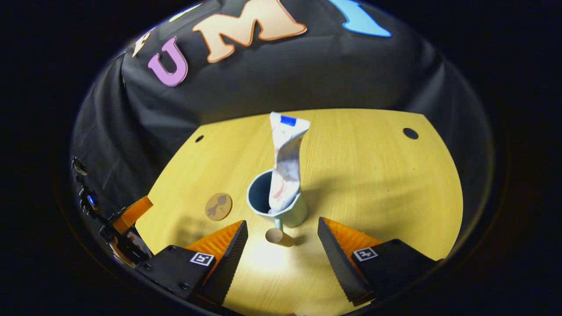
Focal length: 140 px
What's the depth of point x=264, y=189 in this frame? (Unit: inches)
That's 8.6 in.

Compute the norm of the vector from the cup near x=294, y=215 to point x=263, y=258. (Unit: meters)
I get 0.119 m.

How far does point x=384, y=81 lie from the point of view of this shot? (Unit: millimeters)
Estimated at 296 mm.

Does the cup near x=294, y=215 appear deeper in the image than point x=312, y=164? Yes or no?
no

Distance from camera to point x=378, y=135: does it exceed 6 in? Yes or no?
yes

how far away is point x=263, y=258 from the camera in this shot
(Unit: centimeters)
Roughly 18.5 cm from the viewpoint.

